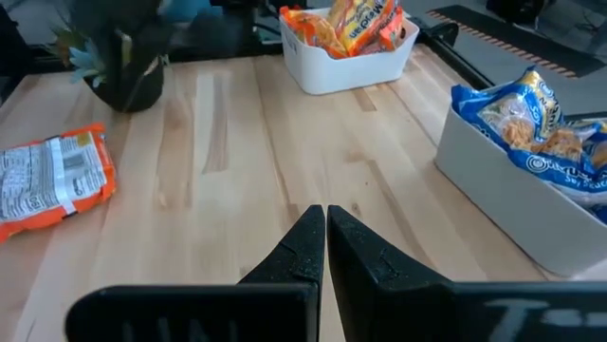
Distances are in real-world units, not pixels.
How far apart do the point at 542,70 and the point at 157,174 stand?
3020 mm

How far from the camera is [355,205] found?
330 millimetres

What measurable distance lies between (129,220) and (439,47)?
23.23 inches

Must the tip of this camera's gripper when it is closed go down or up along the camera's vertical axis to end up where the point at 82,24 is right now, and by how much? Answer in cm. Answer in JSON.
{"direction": "up", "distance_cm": 14.1}

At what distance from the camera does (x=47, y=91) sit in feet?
1.540

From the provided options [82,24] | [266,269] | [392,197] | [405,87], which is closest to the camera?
[266,269]

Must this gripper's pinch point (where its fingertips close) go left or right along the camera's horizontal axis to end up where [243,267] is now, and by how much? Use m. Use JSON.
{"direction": "left", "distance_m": 0.063}

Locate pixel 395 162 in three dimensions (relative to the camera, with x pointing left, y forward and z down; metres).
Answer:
(-0.115, 0.377, -0.011)

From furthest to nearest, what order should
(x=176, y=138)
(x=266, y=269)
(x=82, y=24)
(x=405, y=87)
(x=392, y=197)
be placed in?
(x=405, y=87), (x=176, y=138), (x=392, y=197), (x=82, y=24), (x=266, y=269)

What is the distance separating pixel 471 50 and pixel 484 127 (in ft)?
9.309

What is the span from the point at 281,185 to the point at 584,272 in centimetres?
29.6

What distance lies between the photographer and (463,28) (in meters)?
2.974

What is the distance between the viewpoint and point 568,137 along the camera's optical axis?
0.883ft

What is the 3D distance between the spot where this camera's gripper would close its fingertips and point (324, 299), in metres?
0.174

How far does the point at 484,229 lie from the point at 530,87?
0.505ft

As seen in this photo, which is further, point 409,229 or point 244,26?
point 244,26

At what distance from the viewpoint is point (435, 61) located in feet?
1.856

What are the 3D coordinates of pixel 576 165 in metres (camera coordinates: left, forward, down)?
(-0.226, 0.251, -0.005)

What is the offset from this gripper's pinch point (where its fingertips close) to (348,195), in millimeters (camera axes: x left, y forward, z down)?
(-41, 231, 7)

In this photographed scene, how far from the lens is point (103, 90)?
39.0 cm

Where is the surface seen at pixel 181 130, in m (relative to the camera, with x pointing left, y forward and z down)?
(0.160, 0.411, -0.055)

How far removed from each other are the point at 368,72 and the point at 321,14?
125mm

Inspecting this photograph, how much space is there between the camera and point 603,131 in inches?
10.71

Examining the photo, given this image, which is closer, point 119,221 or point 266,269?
point 266,269

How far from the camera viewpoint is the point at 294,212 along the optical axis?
0.322 meters

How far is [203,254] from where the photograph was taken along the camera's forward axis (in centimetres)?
28.6

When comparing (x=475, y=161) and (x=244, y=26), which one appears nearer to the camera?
(x=475, y=161)
